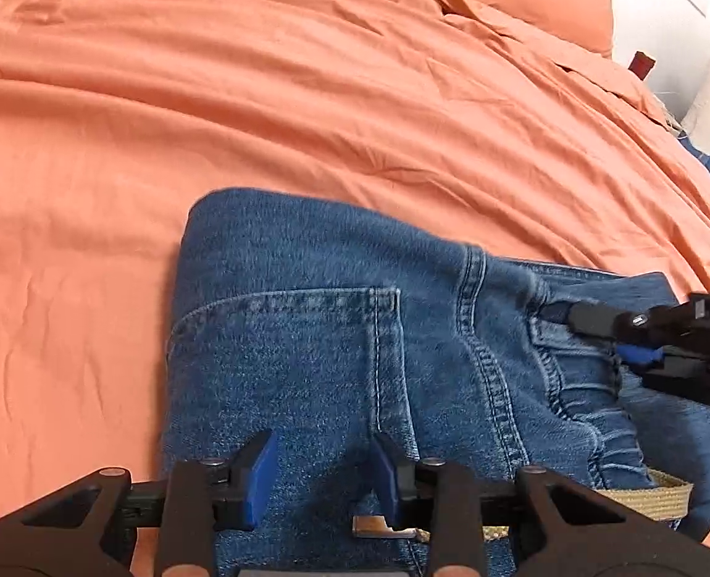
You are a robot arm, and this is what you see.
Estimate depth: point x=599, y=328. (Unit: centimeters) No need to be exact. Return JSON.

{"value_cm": 21}

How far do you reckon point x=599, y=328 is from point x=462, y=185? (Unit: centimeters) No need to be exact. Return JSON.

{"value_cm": 17}

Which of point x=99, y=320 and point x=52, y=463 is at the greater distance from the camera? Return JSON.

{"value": "point x=99, y=320"}

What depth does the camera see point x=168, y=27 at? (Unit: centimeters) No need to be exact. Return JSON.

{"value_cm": 40}

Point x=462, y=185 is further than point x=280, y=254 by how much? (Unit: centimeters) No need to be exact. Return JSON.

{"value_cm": 18}

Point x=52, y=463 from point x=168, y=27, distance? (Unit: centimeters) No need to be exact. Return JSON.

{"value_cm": 43}

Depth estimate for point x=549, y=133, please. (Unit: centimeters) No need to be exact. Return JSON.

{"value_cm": 48}

